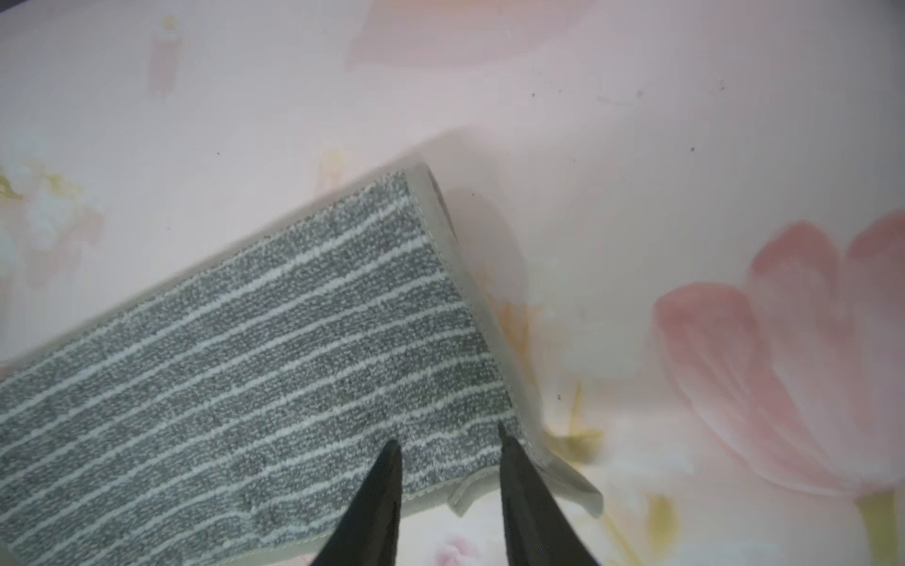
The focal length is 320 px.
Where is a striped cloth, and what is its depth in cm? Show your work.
Location: (196, 431)
Endpoints: (171, 286), (291, 541)
Apparent size = sqrt((291 - 171)^2 + (541 - 286)^2) = 282 px
Actual size: about 12.4 cm
Depth = focal length * actual size / apparent size = 320 * 12.4 / 282 = 14.1 cm
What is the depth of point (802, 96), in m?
0.119
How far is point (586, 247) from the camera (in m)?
0.130
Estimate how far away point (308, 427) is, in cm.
14.2
